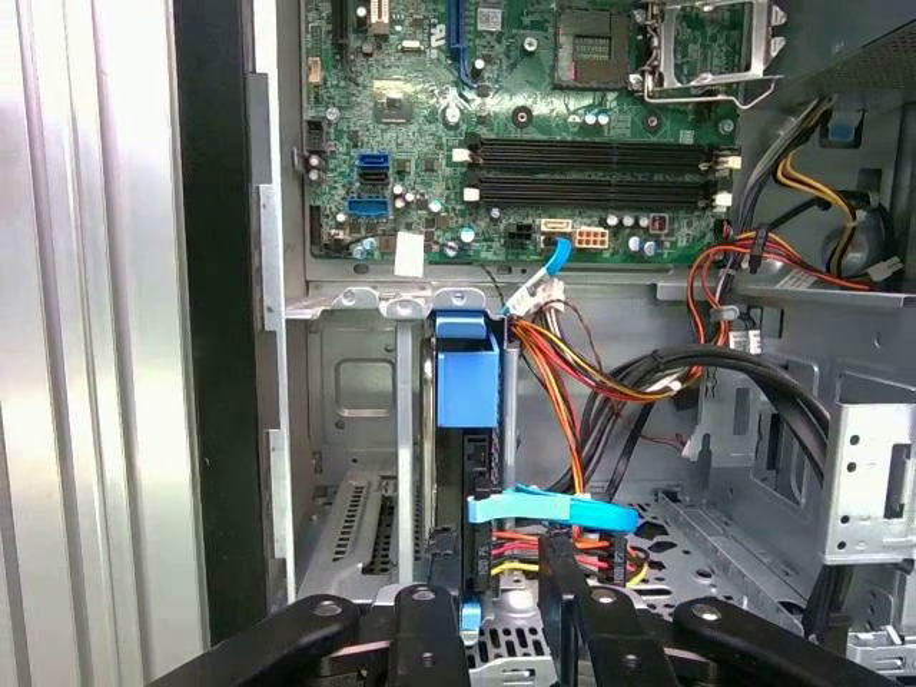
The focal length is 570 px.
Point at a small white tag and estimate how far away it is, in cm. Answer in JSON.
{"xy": [408, 249], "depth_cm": 28.1}
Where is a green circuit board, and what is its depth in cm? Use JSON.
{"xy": [390, 86], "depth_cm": 31.9}
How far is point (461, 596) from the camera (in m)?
0.210
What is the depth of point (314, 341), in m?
0.351
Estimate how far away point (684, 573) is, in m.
0.282
